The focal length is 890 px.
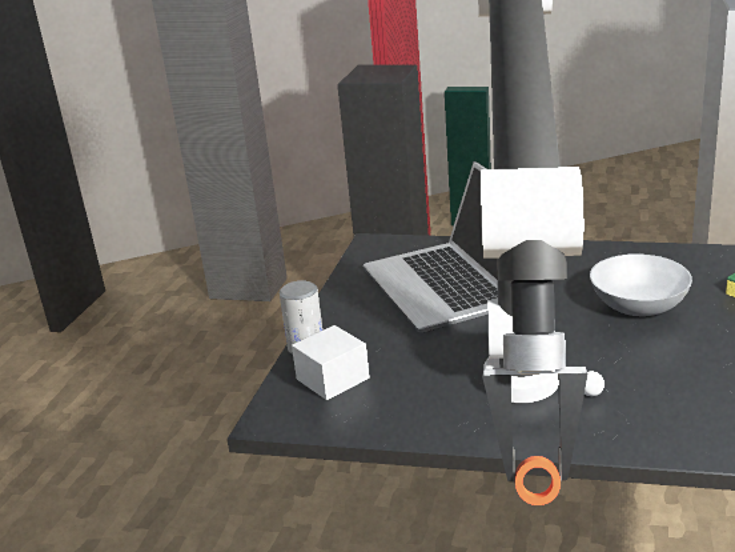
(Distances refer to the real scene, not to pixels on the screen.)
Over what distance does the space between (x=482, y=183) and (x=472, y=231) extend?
37.67 inches

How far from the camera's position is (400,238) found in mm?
2003

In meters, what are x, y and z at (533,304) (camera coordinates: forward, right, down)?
(0.900, 0.170, 0.030)

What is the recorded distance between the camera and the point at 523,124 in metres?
0.963

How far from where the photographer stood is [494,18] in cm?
113.3

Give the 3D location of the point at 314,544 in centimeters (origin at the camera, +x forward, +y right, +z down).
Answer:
(246.1, -14.2, 73.2)

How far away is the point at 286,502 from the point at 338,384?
1.263 metres

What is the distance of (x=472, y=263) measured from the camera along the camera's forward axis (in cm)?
183.2

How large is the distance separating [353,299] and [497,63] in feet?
2.577

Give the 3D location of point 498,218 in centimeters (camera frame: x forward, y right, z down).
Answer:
(88.2, 13.1, -5.8)

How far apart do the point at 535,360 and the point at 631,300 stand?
0.714m

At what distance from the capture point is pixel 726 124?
2262 mm

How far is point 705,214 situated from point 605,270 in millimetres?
1003

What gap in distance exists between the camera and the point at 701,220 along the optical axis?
8.609 feet

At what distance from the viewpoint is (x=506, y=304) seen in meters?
1.366

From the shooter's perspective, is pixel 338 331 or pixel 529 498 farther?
pixel 338 331

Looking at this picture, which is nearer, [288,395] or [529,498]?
[529,498]

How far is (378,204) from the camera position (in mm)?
2977

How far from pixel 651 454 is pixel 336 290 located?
76.0cm

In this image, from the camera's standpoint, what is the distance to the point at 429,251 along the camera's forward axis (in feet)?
6.237
